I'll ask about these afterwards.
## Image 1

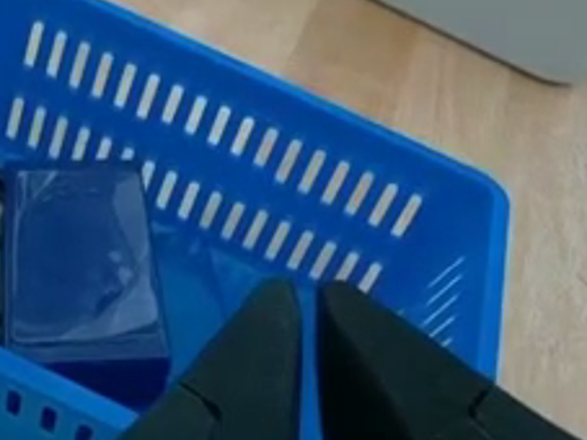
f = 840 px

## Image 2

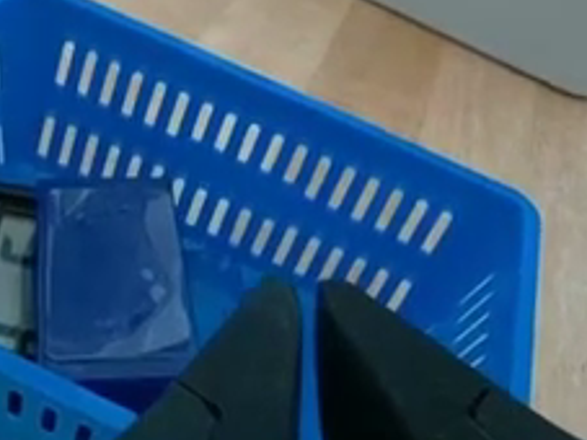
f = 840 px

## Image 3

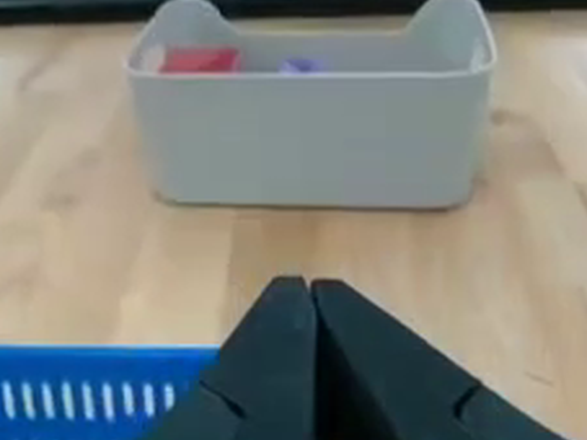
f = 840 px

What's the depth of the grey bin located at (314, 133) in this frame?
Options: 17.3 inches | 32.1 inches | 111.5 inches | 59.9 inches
17.3 inches
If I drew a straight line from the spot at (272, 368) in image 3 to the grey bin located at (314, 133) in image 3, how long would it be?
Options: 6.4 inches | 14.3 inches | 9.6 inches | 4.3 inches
14.3 inches
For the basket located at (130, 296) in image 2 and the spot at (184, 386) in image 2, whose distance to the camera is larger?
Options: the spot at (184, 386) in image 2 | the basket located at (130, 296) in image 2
the basket located at (130, 296) in image 2
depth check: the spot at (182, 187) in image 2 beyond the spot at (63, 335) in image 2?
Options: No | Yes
Yes
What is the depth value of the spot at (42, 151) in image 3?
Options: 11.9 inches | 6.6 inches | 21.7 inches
21.7 inches
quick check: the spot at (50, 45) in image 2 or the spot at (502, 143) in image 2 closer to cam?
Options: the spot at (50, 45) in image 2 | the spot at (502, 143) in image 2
the spot at (50, 45) in image 2
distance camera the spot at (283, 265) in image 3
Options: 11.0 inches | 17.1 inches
17.1 inches
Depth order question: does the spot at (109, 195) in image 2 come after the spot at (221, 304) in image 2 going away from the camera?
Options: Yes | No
No
